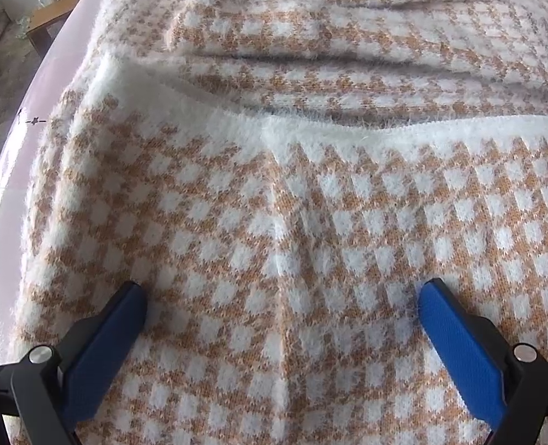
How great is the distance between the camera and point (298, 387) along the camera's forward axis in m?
0.098

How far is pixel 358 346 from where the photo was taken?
0.101 metres

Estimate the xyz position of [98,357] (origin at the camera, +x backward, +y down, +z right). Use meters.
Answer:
(-0.081, 0.039, -0.049)

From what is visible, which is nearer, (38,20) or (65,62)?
(65,62)

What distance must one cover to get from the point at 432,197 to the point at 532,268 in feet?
0.152

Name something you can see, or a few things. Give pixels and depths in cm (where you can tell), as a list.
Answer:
- pale pink table (3,193): 14.8 cm
- white hem band (391,134)
- large fuzzy sweater (335,182): 11.5 cm

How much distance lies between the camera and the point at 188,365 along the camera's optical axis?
4.08 inches

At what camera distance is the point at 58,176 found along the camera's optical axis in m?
0.120

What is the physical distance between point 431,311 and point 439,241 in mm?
24

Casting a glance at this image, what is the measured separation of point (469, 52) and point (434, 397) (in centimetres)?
14.1

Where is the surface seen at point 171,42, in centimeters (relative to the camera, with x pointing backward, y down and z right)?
(-13.0, -7.8, -4.6)

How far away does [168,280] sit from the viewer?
112mm

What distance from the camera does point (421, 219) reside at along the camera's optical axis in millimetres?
109

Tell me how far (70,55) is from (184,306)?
0.192m

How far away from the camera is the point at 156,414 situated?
9.8 centimetres

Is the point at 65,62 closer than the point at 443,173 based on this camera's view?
No

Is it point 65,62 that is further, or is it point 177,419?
point 65,62

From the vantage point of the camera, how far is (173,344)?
106 mm
